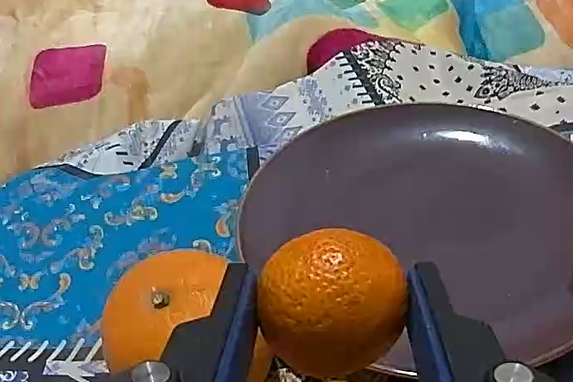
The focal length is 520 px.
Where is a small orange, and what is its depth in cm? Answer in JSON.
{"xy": [330, 289], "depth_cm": 10.5}
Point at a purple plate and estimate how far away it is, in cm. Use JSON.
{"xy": [488, 195], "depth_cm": 26.8}
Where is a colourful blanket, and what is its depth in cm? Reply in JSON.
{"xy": [88, 37], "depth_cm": 54.2}
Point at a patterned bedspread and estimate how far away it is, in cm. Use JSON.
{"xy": [19, 297], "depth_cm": 22.6}
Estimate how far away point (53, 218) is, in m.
0.270
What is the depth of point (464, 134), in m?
0.307
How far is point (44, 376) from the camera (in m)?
0.187
